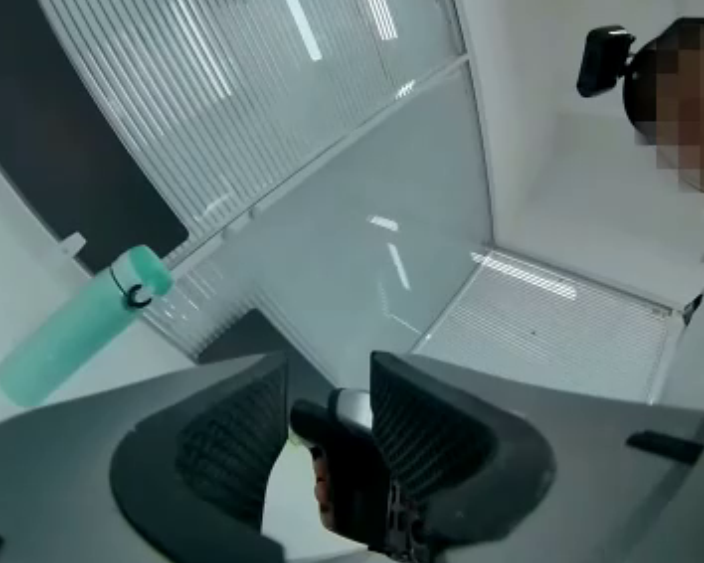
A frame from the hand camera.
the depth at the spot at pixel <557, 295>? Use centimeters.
162.4 cm
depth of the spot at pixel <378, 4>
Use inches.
28.8 in
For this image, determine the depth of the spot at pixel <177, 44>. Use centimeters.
48.0 cm
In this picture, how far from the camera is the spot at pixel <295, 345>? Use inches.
44.3 in
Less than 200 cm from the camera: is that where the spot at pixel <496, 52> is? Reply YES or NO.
YES
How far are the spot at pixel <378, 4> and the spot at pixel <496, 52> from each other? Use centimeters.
77.9 cm
